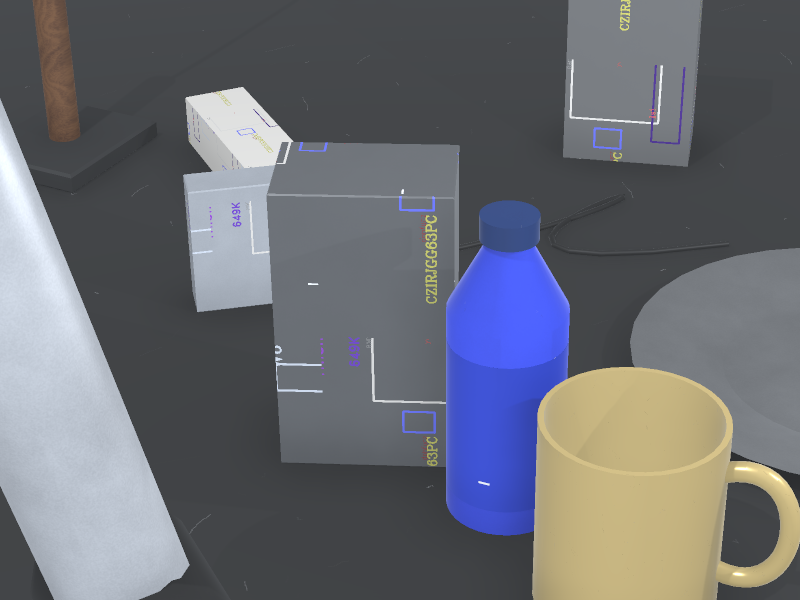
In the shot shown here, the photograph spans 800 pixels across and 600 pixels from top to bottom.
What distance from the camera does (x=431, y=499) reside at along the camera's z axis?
0.972 metres

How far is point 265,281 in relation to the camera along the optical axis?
1.144 m

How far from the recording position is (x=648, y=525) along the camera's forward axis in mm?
825

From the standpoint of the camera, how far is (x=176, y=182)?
4.284ft

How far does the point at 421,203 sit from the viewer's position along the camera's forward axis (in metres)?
0.915

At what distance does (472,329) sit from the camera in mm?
889

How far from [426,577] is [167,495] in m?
0.157

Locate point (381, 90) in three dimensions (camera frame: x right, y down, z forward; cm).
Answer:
(-1.5, -16.7, 144.3)

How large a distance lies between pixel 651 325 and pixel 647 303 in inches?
0.95

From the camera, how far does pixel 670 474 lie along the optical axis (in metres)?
0.812

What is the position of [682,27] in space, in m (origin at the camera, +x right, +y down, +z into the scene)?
(0.198, -0.191, 1.264)

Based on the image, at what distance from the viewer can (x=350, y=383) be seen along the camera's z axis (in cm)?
97.3

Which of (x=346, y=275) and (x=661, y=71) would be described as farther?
(x=661, y=71)

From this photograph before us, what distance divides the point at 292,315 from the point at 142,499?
346mm

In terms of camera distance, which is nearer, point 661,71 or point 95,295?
point 95,295

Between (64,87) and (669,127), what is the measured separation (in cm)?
43.9

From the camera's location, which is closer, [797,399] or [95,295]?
[797,399]
